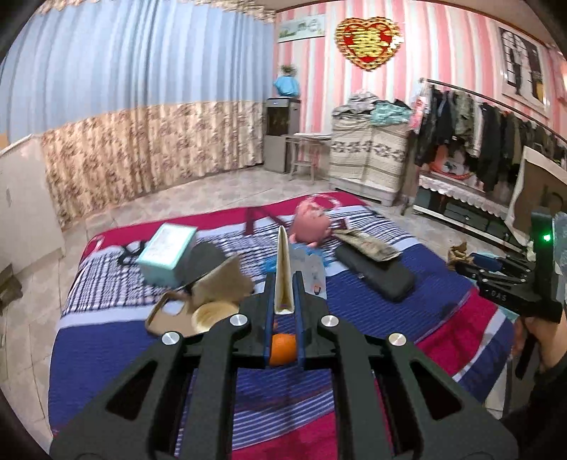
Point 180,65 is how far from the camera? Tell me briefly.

Approximately 1.68 m.

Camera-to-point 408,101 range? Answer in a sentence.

The depth is 1.83 m.

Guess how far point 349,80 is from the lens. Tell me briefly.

Estimated at 2.13 m.

